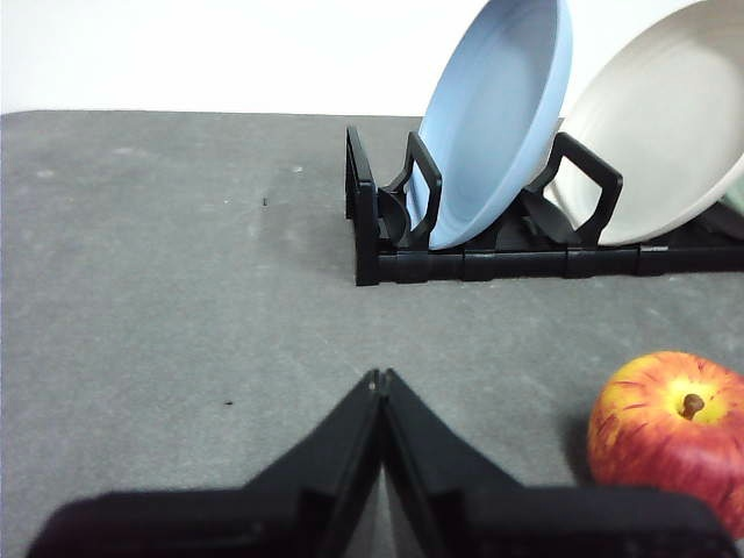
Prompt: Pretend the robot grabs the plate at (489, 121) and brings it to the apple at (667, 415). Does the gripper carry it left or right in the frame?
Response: right

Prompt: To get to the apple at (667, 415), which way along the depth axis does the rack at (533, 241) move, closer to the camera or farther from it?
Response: closer

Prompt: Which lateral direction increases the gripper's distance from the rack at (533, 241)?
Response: left

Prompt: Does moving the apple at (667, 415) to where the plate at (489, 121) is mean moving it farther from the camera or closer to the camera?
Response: farther

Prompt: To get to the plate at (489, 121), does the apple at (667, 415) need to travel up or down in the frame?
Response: up

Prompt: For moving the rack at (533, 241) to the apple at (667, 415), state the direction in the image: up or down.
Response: down

